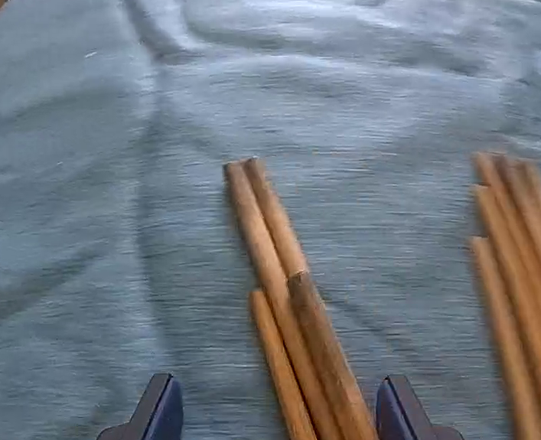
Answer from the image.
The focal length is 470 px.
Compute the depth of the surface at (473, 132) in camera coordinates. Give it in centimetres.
17.7 cm
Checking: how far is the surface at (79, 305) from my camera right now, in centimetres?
13.7 cm
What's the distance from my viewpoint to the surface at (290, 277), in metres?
0.138 m
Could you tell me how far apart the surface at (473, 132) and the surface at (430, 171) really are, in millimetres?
32 mm
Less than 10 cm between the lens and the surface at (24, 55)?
no
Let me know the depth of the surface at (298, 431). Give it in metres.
0.113 m
